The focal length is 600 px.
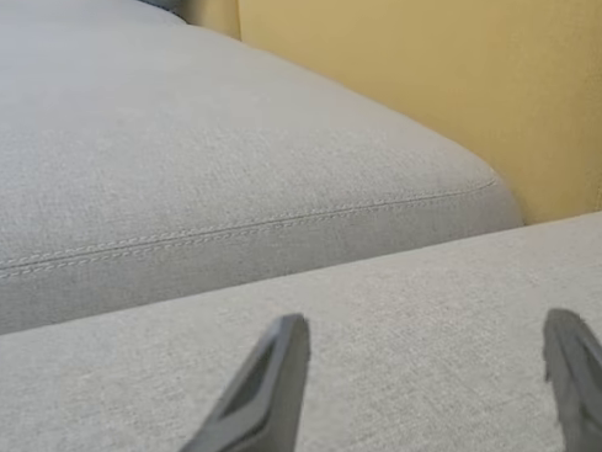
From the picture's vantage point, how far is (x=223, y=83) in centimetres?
75.2

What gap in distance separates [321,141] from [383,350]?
0.357 metres

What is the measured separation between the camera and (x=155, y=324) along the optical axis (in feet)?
0.864

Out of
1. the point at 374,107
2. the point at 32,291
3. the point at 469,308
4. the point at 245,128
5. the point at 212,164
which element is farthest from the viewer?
the point at 374,107

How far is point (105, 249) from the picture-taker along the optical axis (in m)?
0.434

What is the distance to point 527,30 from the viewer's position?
1.898 feet

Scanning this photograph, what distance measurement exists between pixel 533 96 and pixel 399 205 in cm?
20.0

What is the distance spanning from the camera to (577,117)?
538 millimetres

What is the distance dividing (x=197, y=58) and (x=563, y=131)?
1.850 ft

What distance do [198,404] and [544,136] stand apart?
0.483 m

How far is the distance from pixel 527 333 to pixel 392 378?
62 millimetres

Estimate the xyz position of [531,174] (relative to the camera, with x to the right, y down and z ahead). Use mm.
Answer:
(237, -55, 597)

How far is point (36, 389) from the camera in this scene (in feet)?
0.737

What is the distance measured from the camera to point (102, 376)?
22.8 cm

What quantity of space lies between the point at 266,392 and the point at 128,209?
391 millimetres

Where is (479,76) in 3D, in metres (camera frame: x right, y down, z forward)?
(0.196, -0.165, 0.653)

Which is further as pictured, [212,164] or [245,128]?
[245,128]

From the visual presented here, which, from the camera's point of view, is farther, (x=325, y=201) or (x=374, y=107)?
(x=374, y=107)

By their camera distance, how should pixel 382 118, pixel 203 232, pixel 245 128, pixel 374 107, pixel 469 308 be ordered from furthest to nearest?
pixel 374 107 > pixel 382 118 > pixel 245 128 > pixel 203 232 > pixel 469 308

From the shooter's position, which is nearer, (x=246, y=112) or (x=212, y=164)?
(x=212, y=164)

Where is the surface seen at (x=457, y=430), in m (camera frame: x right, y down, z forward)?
(0.048, 0.063, 0.177)

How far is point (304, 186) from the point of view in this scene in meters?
0.496

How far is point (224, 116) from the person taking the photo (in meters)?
0.599
